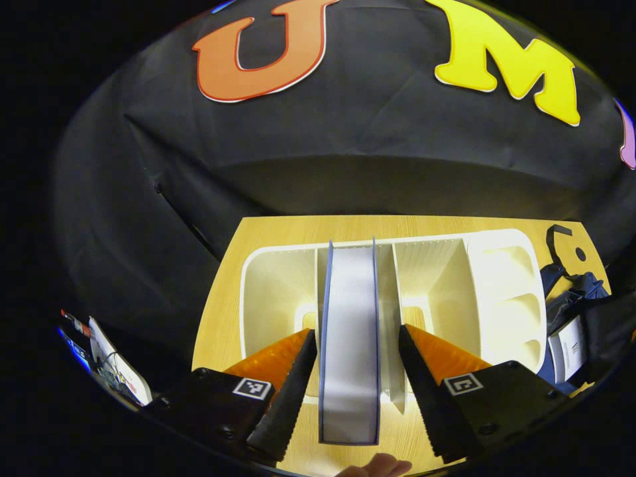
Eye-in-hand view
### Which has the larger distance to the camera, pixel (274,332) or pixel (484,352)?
pixel (274,332)

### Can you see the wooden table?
yes

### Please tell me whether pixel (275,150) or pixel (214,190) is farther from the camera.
pixel (214,190)

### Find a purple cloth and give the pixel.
can't see any purple cloth

